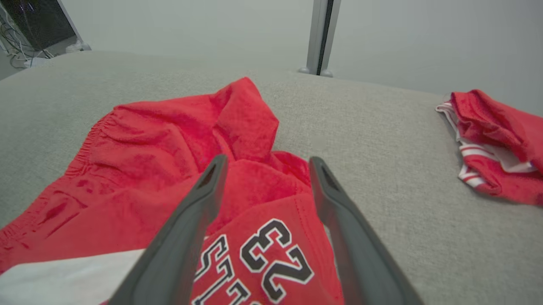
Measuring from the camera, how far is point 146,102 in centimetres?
22.2

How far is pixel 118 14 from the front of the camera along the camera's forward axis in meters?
0.717

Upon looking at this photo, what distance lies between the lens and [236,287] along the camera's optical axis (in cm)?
10.0

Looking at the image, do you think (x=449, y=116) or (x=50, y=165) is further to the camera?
(x=449, y=116)

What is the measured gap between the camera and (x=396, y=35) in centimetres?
50.2

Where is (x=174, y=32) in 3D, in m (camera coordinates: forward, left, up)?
(0.693, 0.329, 0.398)

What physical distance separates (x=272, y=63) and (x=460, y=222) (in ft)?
2.011

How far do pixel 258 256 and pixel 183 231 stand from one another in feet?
0.179

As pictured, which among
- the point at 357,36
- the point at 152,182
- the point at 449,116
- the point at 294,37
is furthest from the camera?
the point at 294,37

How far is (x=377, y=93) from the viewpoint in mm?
314

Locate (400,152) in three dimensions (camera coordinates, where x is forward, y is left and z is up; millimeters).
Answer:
(218, -138, -4)

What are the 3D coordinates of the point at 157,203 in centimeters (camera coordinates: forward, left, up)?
(14.6, 8.1, -3.9)

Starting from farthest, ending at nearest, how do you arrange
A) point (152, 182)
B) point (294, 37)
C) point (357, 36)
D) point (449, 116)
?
point (294, 37), point (357, 36), point (449, 116), point (152, 182)

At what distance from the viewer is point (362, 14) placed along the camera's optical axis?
0.498 metres

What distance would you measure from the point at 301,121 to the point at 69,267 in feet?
0.778

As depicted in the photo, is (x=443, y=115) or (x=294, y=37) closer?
(x=443, y=115)

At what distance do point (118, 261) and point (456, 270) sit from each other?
23.5 cm

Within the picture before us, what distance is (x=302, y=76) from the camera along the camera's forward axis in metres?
0.359

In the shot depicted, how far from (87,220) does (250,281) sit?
0.127 metres

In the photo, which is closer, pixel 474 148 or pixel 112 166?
pixel 112 166

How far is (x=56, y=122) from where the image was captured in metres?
0.260

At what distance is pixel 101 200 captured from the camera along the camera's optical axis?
14.9 cm

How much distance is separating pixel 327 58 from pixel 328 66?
0.077 ft
